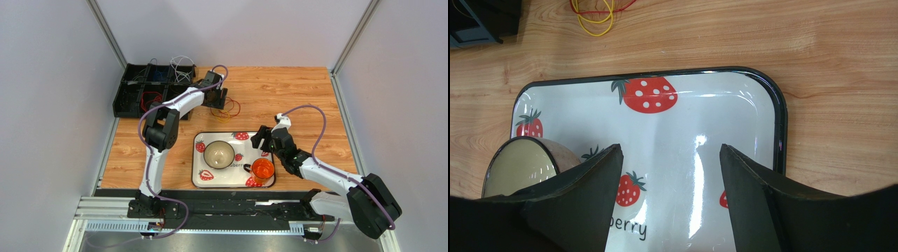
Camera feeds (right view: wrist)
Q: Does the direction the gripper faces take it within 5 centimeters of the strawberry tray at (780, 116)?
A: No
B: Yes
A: A
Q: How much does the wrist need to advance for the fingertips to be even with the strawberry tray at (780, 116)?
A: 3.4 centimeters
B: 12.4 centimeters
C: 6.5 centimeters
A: A
